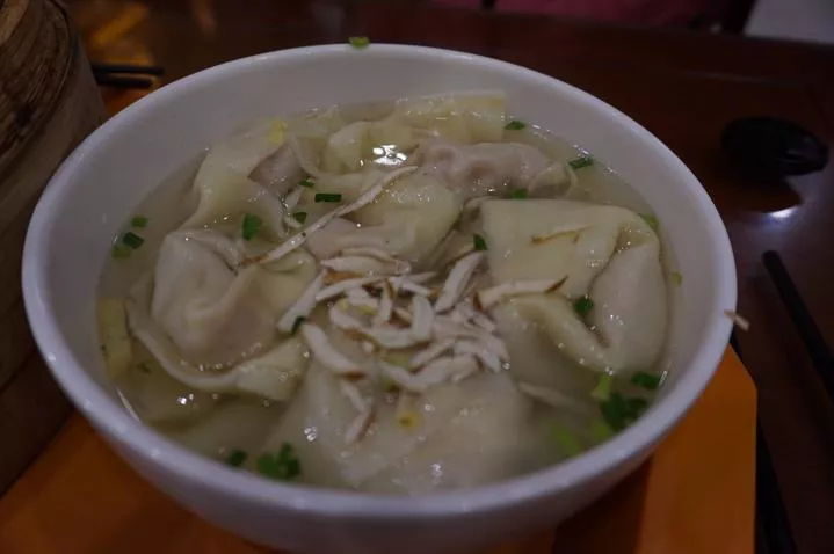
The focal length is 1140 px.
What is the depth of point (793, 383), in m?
0.361
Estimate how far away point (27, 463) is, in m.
0.318
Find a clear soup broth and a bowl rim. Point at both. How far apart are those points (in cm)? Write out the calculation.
Clear soup broth: pixel (386, 297), depth ≈ 31.3 cm
Bowl rim: pixel (359, 501), depth ≈ 24.3 cm
Offset across the image ≈ 4.2 cm
Depth offset = 31.3 − 24.3 = 7.0 cm
Distance = √(offset across the image² + depth offset²) = √(4.2² + 7.0²) = 8.2 cm
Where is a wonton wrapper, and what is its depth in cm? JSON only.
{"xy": [415, 454], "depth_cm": 28.5}
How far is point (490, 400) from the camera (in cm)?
29.8
